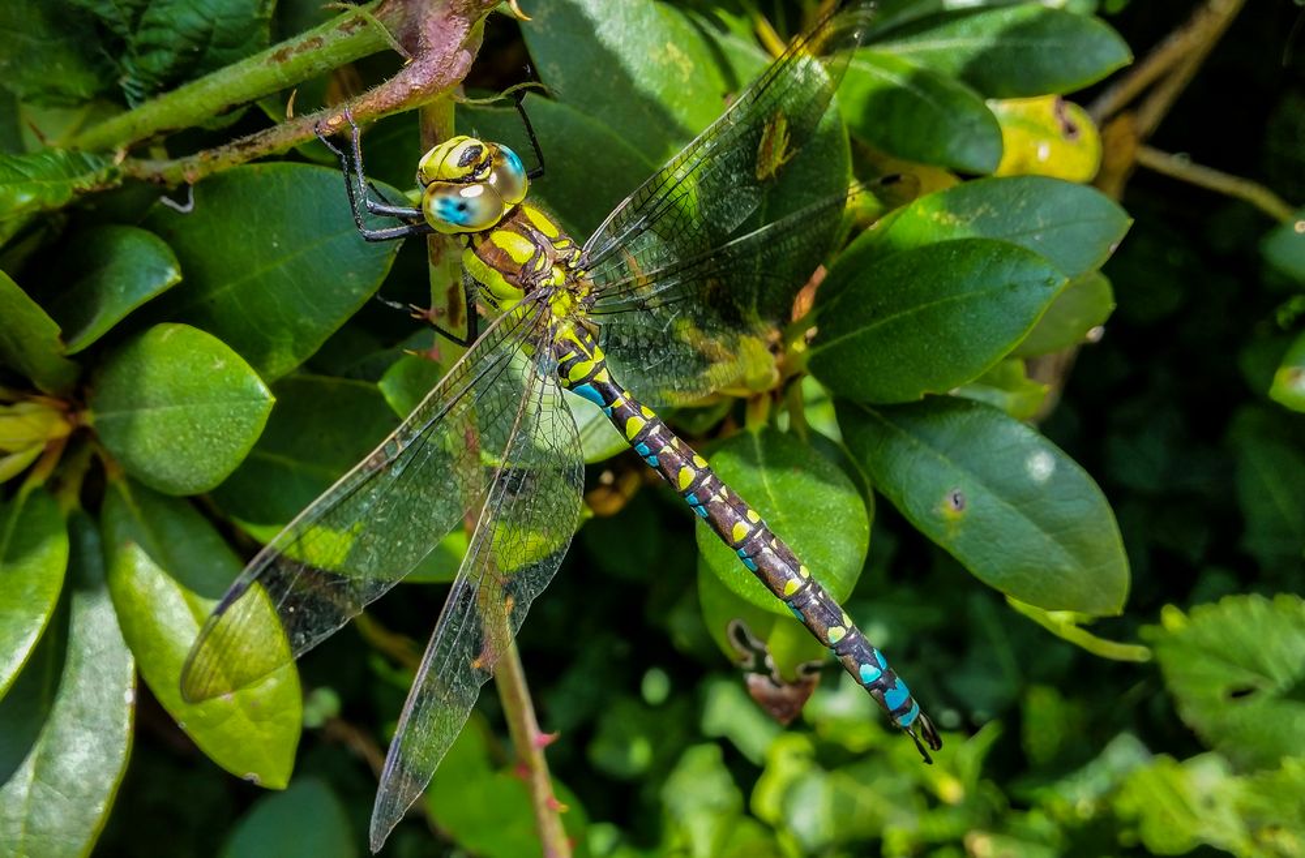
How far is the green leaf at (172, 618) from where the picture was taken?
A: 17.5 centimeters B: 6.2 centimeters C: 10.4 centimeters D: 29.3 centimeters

A

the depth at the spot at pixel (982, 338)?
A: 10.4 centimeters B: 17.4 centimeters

B

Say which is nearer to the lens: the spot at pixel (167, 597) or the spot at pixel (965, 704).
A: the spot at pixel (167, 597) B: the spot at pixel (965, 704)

A

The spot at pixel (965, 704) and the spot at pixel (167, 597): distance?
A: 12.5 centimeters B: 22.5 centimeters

A

